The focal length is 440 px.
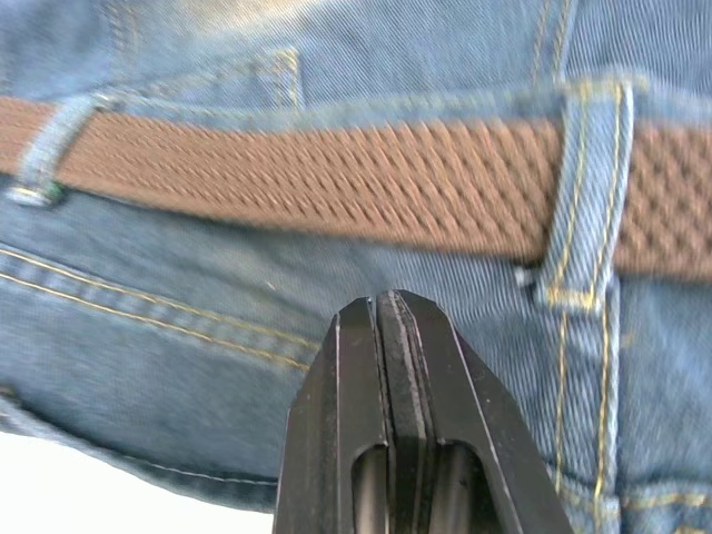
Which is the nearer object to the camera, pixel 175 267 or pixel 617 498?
pixel 617 498

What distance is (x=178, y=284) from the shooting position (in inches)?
4.75

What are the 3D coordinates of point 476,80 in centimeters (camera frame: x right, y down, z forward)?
(3.1, -4.7, 11.4)

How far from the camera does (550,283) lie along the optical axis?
0.287 ft

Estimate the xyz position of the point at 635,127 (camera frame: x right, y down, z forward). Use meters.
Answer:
(0.057, -0.027, 0.088)

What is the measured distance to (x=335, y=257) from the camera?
0.353 feet

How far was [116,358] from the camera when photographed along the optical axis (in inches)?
4.58

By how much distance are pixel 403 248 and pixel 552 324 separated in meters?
0.036

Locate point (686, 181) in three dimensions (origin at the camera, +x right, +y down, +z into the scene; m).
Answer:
(0.064, -0.016, 0.084)

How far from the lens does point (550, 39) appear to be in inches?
4.27

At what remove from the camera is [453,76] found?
0.116 meters

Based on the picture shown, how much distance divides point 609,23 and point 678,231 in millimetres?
56

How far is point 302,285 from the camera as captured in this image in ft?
0.357

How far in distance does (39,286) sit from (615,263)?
15.0 centimetres

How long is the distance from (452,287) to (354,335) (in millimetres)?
35

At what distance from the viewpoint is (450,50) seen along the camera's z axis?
11.7 centimetres

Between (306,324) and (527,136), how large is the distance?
0.067 m

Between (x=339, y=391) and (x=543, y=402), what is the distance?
49 millimetres

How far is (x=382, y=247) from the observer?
4.09 inches

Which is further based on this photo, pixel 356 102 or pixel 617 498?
pixel 356 102
